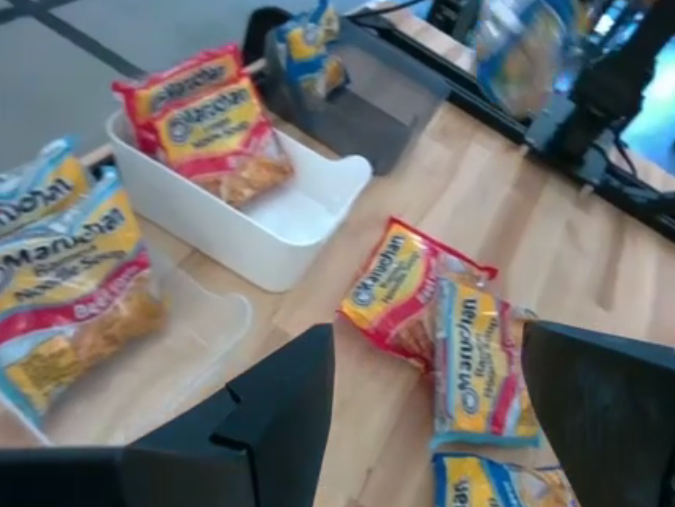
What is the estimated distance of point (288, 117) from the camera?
23.88 inches

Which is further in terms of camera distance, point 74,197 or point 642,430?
point 74,197

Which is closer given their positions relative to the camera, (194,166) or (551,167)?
(194,166)

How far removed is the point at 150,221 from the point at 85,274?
0.135 m

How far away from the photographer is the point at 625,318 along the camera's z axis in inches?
22.73

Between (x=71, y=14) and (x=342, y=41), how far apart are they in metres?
1.665

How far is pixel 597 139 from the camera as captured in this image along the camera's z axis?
2.287 feet

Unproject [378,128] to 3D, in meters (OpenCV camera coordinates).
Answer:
(0.052, -0.156, 0.635)

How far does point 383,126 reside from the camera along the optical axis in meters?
0.638

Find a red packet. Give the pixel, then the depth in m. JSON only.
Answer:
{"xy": [208, 120], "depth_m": 0.445}

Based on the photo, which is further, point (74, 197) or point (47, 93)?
point (47, 93)

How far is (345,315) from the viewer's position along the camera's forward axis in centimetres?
43.7

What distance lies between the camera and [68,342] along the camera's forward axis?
1.107 ft

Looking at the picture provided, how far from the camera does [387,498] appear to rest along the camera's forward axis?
0.376m

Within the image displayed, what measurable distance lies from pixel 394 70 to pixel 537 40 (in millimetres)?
353

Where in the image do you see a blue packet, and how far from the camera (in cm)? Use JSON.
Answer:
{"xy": [306, 49], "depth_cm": 55.1}

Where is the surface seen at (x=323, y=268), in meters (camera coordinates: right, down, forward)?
(-0.012, 0.015, 0.499)

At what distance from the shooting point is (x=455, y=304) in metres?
0.425

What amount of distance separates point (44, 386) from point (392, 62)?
551 mm
